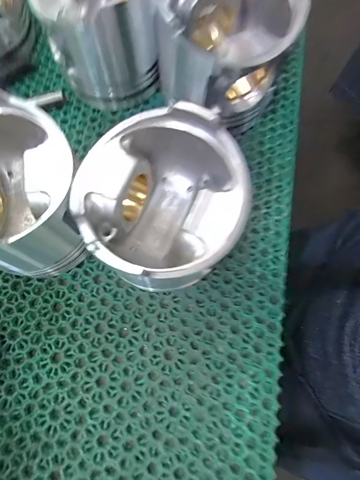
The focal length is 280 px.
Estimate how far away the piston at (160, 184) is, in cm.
21.5
